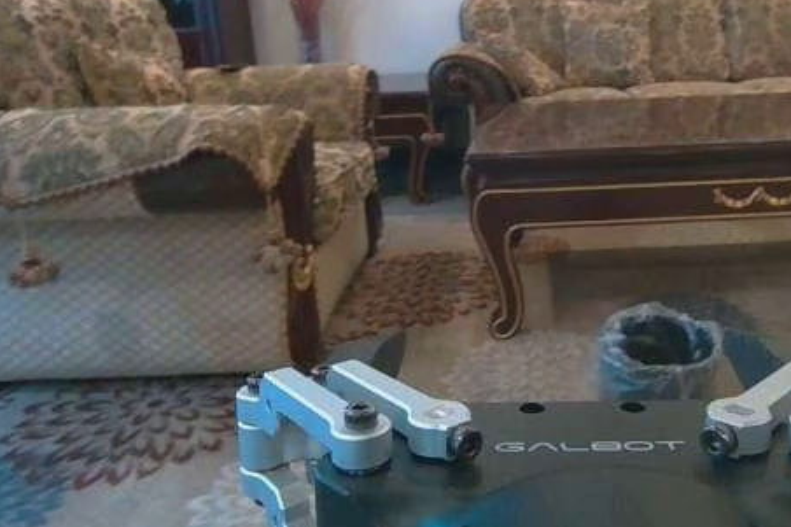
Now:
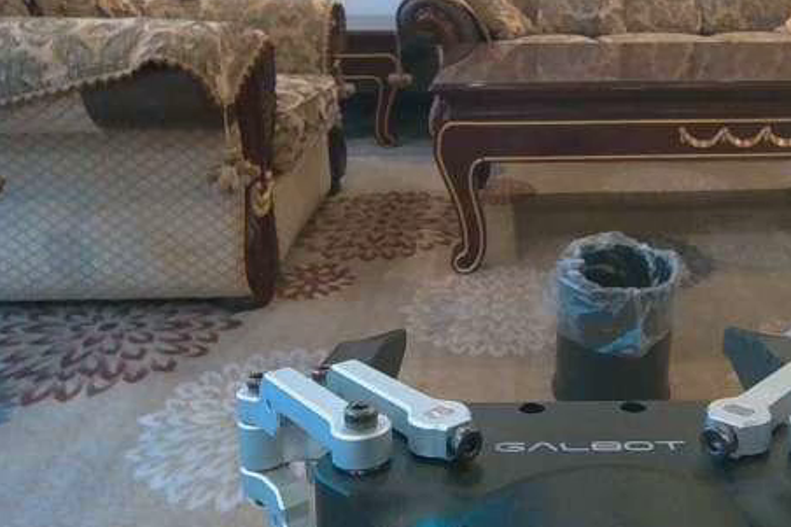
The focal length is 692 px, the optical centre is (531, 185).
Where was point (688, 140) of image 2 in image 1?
[723, 201]
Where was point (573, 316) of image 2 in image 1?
[615, 392]
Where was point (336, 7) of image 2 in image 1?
[370, 74]
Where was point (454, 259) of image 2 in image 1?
[492, 325]
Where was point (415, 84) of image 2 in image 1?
[447, 142]
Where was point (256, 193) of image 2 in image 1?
[297, 269]
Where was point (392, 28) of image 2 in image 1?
[424, 89]
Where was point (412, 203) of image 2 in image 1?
[448, 265]
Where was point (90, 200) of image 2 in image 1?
[139, 280]
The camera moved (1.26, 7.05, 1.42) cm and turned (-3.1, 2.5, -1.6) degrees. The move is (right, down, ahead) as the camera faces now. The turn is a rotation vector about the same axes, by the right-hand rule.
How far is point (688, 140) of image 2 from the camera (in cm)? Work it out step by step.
Match in image 1: (723, 201)
Lens distortion: small
Without the rotation = (723, 201) rotated by (3.1, -2.5, 1.6) degrees = (691, 168)
Parallax in y = 168 − 140 = 28 px
Pixels from centre = 168 − 185 = -17 px
Depth = (focal length × move down − pixels from centre × move ahead) ÷ parallax = (692 × 7.05 − (-17) × 1.42) ÷ 28 = (4878.6 − (-24.14)) ÷ 28 = 4902.74 ÷ 28 = 175.1 cm
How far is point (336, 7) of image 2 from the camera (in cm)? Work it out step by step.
Match in image 1: (370, 74)
Lens distortion: small
Without the rotation = (370, 74) rotated by (3.1, -2.5, 1.6) degrees = (340, 29)
Parallax in y = 29 − 7 = 22 px
Pixels from centre = 29 − 185 = -156 px
Depth = (focal length × move down − pixels from centre × move ahead) ÷ parallax = (692 × 7.05 − (-156) × 1.42) ÷ 22 = (4878.6 − (-221.52)) ÷ 22 = 5100.12 ÷ 22 = 231.8 cm
